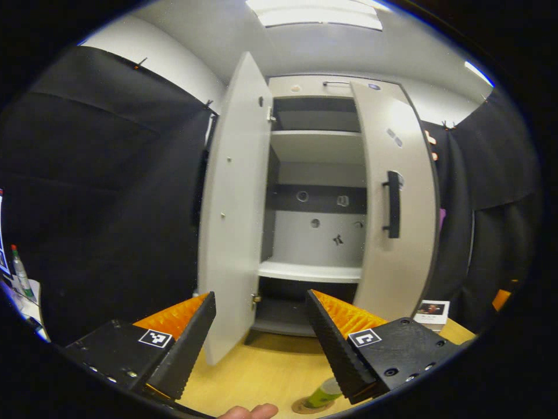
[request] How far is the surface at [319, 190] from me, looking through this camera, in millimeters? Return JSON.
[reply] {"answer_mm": 705}
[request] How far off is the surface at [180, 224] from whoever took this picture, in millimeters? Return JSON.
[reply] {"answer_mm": 939}
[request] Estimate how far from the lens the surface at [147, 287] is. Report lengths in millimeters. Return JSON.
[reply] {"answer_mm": 673}
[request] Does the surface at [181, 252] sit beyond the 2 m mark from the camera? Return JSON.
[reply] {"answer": false}
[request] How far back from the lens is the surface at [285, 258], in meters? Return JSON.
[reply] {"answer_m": 0.700}
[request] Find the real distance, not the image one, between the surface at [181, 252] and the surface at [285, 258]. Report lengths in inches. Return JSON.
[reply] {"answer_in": 25.2}
